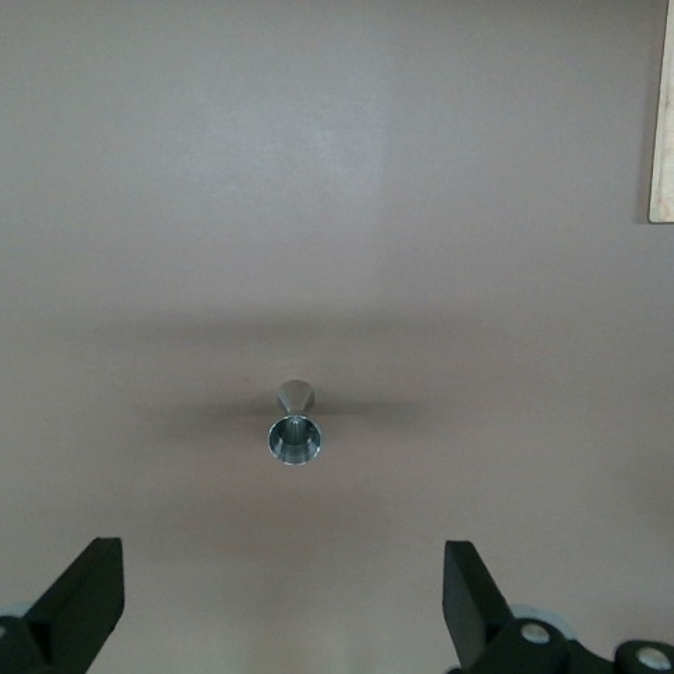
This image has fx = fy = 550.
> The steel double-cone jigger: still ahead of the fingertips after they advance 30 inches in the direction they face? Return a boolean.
False
